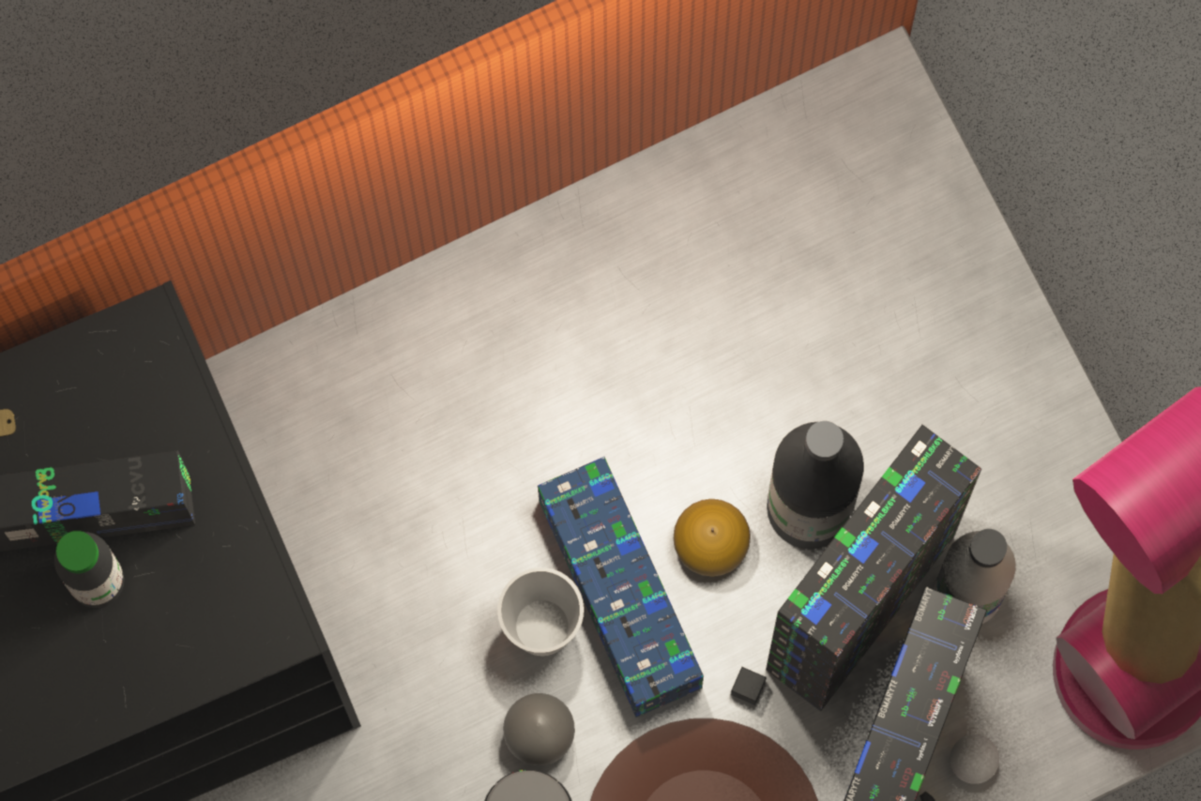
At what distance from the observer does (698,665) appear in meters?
3.896

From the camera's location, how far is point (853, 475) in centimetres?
379.8

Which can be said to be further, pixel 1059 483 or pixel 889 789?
pixel 1059 483

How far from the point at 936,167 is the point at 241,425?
0.658m

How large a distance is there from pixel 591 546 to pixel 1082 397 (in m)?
0.462

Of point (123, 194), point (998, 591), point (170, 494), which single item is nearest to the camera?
point (170, 494)

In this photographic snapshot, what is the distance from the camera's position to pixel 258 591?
3.542 meters

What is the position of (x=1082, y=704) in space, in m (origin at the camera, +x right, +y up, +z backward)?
(0.414, -0.262, -3.928)

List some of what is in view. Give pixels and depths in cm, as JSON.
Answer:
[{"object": "bottle", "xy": [813, 484], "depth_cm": 378.0}, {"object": "block", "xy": [748, 686], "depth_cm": 394.4}]

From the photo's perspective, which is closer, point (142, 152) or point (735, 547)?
point (735, 547)

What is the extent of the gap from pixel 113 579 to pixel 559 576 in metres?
0.533

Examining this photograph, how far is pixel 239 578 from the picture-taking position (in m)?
3.544

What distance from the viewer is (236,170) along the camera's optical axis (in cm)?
355.0

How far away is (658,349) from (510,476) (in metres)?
0.172

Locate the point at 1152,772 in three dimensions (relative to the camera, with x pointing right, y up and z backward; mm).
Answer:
(479, -322, -3957)

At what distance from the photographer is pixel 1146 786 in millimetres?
4639

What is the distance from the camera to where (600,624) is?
3904 mm

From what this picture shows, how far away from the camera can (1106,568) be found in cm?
398.8
